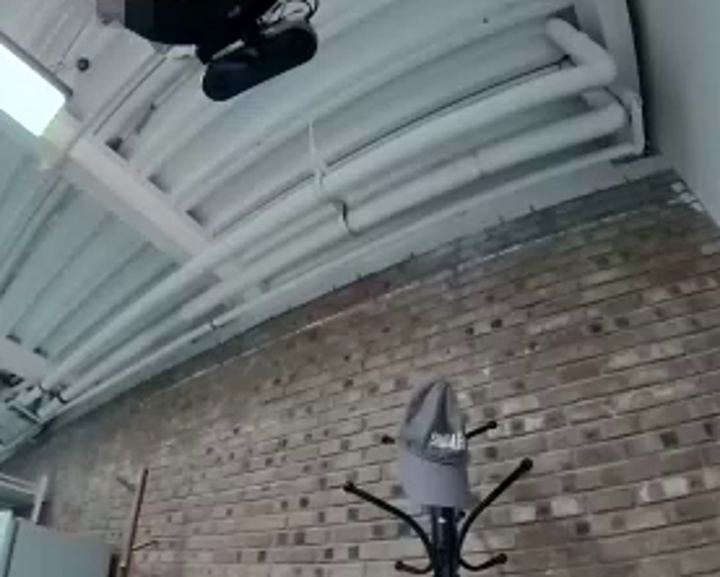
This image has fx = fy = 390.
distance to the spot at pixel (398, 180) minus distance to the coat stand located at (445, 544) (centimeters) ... 95
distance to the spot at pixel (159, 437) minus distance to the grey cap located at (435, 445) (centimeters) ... 116
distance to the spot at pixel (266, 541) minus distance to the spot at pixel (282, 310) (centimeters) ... -79
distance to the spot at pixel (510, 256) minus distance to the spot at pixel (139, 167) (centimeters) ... -24
